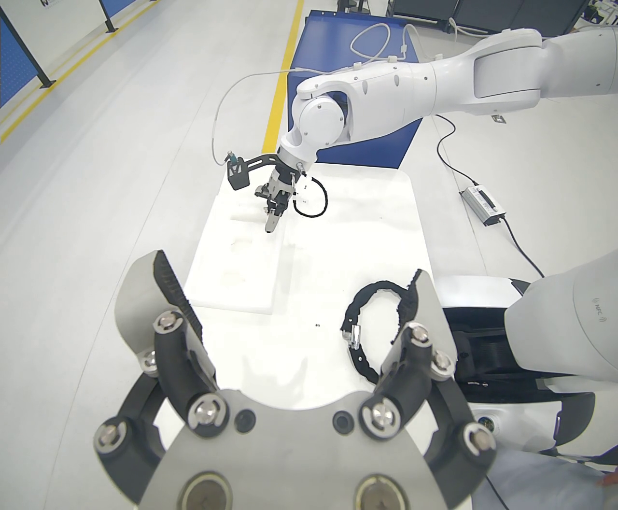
depth of the tall blue metal cabinet @ (376, 151)
Options: 0.77 m | 0.40 m
=> 0.77 m
What is the range offset of point (52, 162) behind the plain white worktable @ (386, 233)?
Options: 1.51 m | 0.97 m | 2.35 m | 3.65 m
=> 0.97 m
Give me the range from the camera to the smooth pale grey poured floor @ (121, 144).
Options: 1.71 m | 2.47 m
=> 1.71 m
depth from camera for point (75, 175)
Options: 3.53 m | 1.54 m | 2.34 m
=> 1.54 m
Say the depth of point (130, 151).
Options: 1.09 m | 1.67 m | 0.71 m | 2.55 m
=> 1.67 m
which one is more distant point (171, 106) or point (530, 335)
Options: point (530, 335) | point (171, 106)
=> point (171, 106)
Can you tell me whether point (371, 47) or point (415, 149) is closer to the camera?
Options: point (415, 149) | point (371, 47)
=> point (371, 47)
